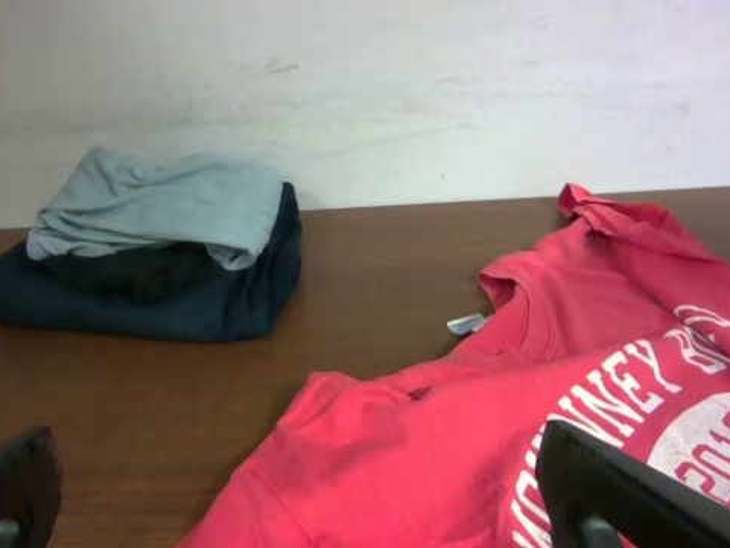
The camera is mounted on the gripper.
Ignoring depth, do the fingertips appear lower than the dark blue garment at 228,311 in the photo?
yep
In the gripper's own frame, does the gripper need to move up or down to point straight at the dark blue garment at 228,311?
down
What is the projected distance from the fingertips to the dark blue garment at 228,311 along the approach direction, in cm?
27.3 centimetres
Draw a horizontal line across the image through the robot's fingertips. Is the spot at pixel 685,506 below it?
yep
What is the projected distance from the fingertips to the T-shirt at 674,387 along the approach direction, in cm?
17.7 centimetres
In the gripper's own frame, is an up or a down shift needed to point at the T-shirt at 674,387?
down
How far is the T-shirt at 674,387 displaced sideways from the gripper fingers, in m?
0.237 metres to the right
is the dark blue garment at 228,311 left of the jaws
yep
